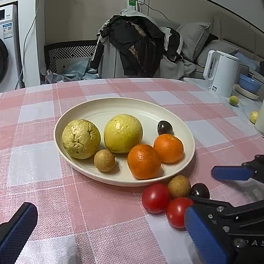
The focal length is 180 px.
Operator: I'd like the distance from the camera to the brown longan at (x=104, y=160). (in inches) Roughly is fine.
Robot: The camera is 8 in from the brown longan at (x=104, y=160).
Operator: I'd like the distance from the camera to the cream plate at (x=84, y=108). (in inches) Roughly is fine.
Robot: The camera is 11 in from the cream plate at (x=84, y=108).
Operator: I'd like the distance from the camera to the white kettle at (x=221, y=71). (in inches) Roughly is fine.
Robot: The camera is 27 in from the white kettle at (x=221, y=71).
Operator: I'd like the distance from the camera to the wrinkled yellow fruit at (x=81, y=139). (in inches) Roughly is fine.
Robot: The camera is 8 in from the wrinkled yellow fruit at (x=81, y=139).
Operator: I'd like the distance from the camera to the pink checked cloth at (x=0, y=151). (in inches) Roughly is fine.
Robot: The camera is 9 in from the pink checked cloth at (x=0, y=151).
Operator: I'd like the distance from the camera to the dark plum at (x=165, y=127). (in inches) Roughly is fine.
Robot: The camera is 10 in from the dark plum at (x=165, y=127).
